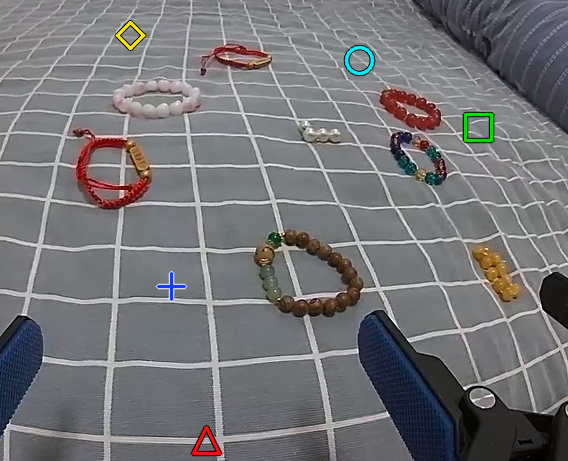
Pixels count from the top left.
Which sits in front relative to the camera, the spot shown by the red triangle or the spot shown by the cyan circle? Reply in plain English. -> It looks like the spot shown by the red triangle is nearer.
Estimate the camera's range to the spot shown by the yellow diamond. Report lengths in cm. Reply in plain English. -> The camera is 44.8 cm from the spot shown by the yellow diamond.
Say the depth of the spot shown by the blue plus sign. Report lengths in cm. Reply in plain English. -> About 20.0 cm from the camera.
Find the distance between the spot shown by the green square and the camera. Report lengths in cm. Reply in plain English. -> Around 43.5 cm.
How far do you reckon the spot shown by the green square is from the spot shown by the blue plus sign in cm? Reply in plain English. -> Around 41.6 cm.
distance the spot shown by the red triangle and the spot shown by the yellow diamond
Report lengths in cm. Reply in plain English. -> Straight line: 49.5 cm.
